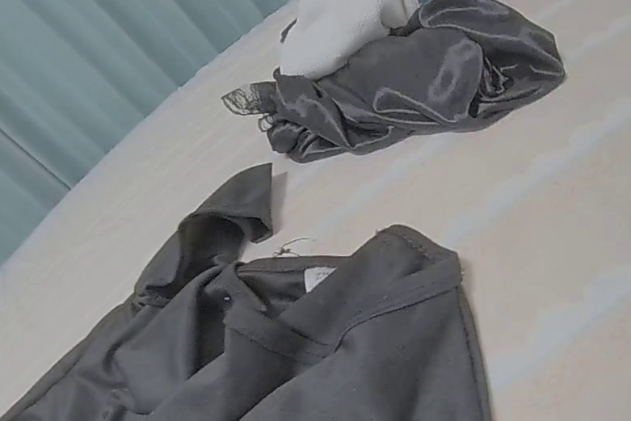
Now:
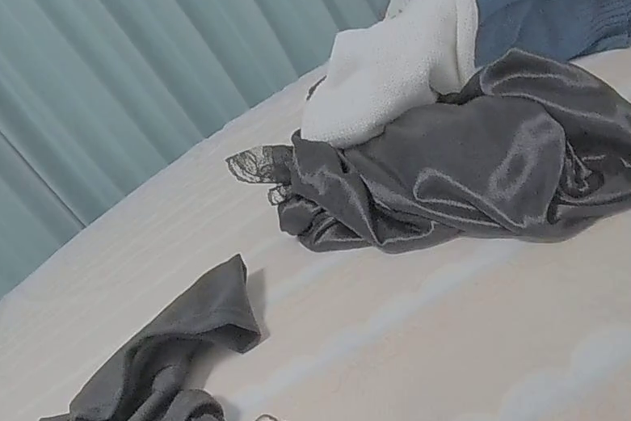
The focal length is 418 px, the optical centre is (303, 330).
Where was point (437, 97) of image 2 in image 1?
[389, 31]
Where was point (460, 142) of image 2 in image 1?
[405, 65]
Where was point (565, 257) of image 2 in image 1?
[484, 139]
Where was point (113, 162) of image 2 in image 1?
[89, 122]
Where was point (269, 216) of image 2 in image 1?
[263, 139]
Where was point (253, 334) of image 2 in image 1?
[267, 229]
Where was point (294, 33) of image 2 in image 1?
out of view
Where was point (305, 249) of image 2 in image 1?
[294, 162]
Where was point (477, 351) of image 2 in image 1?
[424, 206]
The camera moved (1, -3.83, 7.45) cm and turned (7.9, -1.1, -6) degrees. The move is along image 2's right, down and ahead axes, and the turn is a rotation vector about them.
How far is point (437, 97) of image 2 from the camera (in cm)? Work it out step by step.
Match in image 1: (389, 31)
Lens distortion: too large to triangulate
Depth ≈ 24.9 cm
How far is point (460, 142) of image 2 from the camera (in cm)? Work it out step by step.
Match in image 1: (405, 65)
Lens distortion: too large to triangulate
Depth ≈ 19.7 cm
